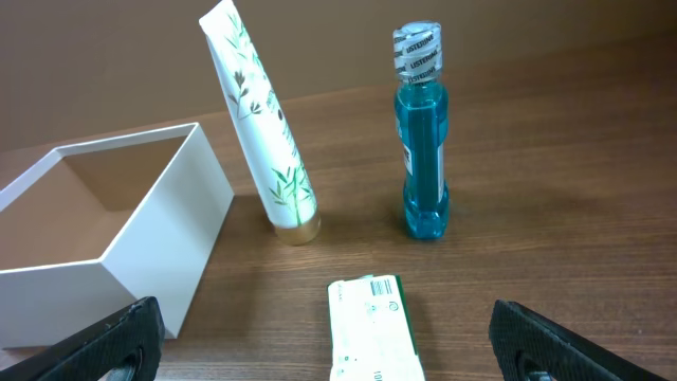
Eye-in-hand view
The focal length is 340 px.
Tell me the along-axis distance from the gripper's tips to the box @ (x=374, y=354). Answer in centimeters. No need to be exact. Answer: About 8 centimeters.
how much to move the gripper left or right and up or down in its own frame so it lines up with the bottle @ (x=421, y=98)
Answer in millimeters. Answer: The gripper should go 59 millimeters to the right and 29 millimeters up.
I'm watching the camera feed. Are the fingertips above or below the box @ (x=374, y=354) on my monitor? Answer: The fingertips appear above the box @ (x=374, y=354) in the photo.
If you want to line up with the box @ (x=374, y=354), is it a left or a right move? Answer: I'd say right.
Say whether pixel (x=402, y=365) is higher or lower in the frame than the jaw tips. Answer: Pixel (x=402, y=365) is lower in the frame.
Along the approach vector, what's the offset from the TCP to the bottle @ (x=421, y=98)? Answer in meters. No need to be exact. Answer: Roughly 0.17 meters ahead of the tips.
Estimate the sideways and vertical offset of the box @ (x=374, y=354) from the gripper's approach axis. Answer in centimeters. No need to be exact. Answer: The in-plane displacement from the gripper axis to the box @ (x=374, y=354) amounts to 2 centimeters to the right and 11 centimeters down.
